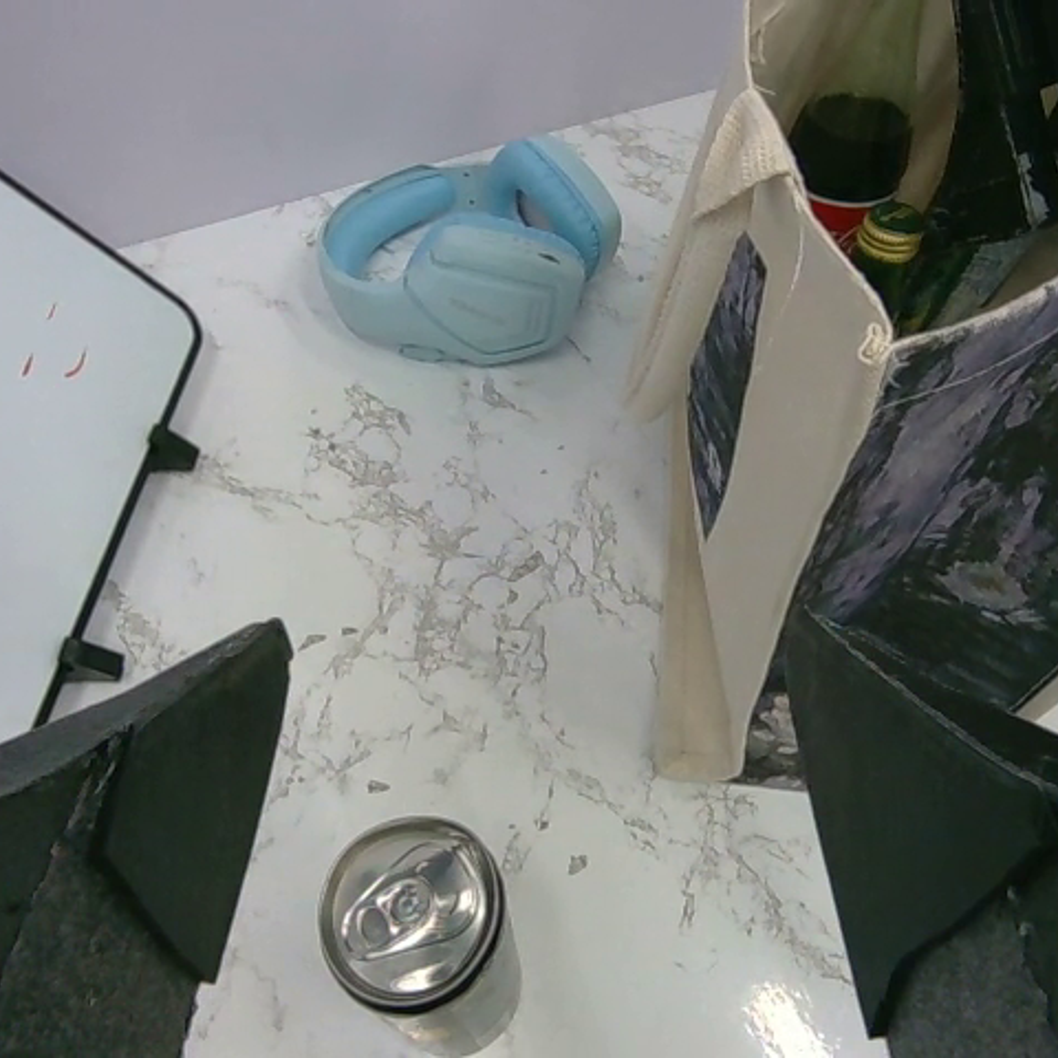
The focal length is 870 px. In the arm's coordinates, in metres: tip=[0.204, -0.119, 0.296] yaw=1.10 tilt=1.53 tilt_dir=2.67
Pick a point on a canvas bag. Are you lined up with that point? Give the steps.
Canvas bag: at (823, 342)
Going straight down, the gripper lands at: (532, 967)
Gap right in the picture ≈ 0.070 m
Gap up in the picture ≈ 0.089 m
Picture right, in the arm's axes = (cos(yaw), sin(yaw)) = (cos(1.10), sin(1.10)) = (0.454, 0.891)
Picture up, in the arm's axes = (-sin(yaw), cos(yaw)) = (-0.891, 0.454)
Move = gap right · picture right + gap up · picture up = 0.070 · (0.454, 0.891) + 0.089 · (-0.891, 0.454) = (-0.048, 0.103) m
Target = tip + move = (0.204, -0.119) + (-0.048, 0.103) = (0.156, -0.016) m
Length of the move = √((-0.048)² + 0.103²) = 0.114 m
Lined up (within 0.02 m)? 0.114 ≥ 0.02, so no
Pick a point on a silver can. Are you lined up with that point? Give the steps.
Silver can: at (415, 924)
Going straight down, the gripper lands at: (532, 967)
Gap right in the picture ≈ -0.035 m
Gap up in the picture ≈ -0.015 m, after correcting for the viewing angle (in raw pixels, the point is above the landing spot)
Picture right, in the arm's axes = (cos(yaw), sin(yaw)) = (cos(1.10), sin(1.10)) = (0.454, 0.891)
Picture up, in the arm's axes = (-sin(yaw), cos(yaw)) = (-0.891, 0.454)
Move = gap right · picture right + gap up · picture up = -0.035 · (0.454, 0.891) + (-0.015) · (-0.891, 0.454) = (-0.003, -0.038) m
Target = tip + move = (0.204, -0.119) + (-0.003, -0.038) = (0.201, -0.157) m
Length of the move = √((-0.003)² + (-0.038)²) = 0.038 m
Lined up (within 0.02 m)? 0.038 ≥ 0.02, so no
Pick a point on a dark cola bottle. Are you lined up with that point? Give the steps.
Dark cola bottle: at (851, 137)
Going straight down, the gripper lands at: (532, 967)
Gap right in the picture ≈ 0.150 m
Gap up in the picture ≈ 0.319 m
Picture right, in the arm's axes = (cos(yaw), sin(yaw)) = (cos(1.10), sin(1.10)) = (0.454, 0.891)
Picture up, in the arm's axes = (-sin(yaw), cos(yaw)) = (-0.891, 0.454)
Move = gap right · picture right + gap up · picture up = 0.150 · (0.454, 0.891) + 0.319 · (-0.891, 0.454) = (-0.216, 0.278) m
Target = tip + move = (0.204, -0.119) + (-0.216, 0.278) = (-0.012, 0.159) m
Length of the move = √((-0.216)² + 0.278²) = 0.352 m
Lined up (within 0.02 m)? 0.352 ≥ 0.02, so no
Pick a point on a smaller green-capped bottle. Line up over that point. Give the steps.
Smaller green-capped bottle: at (891, 232)
Going straight down, the gripper lands at: (532, 967)
Gap right in the picture ≈ 0.160 m
Gap up in the picture ≈ 0.264 m
Picture right, in the arm's axes = (cos(yaw), sin(yaw)) = (cos(1.10), sin(1.10)) = (0.454, 0.891)
Picture up, in the arm's axes = (-sin(yaw), cos(yaw)) = (-0.891, 0.454)
Move = gap right · picture right + gap up · picture up = 0.160 · (0.454, 0.891) + 0.264 · (-0.891, 0.454) = (-0.163, 0.262) m
Target = tip + move = (0.204, -0.119) + (-0.163, 0.262) = (0.041, 0.143) m
Length of the move = √((-0.163)² + 0.262²) = 0.309 m
Lined up already (within 0.02 m)? 0.309 ≥ 0.02, so no
